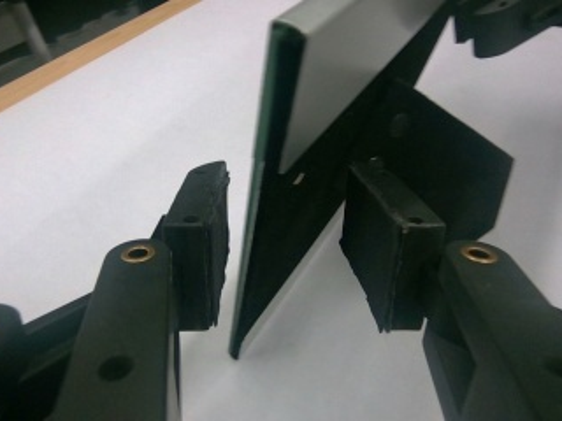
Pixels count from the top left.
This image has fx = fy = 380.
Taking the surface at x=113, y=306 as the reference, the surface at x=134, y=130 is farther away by 24 cm.
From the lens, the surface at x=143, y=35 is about 44 cm away.
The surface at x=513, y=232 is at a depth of 22 cm.
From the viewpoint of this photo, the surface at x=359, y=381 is 17 cm away.
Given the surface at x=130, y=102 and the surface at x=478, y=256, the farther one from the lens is the surface at x=130, y=102.
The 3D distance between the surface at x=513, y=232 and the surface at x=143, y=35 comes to 43 cm.
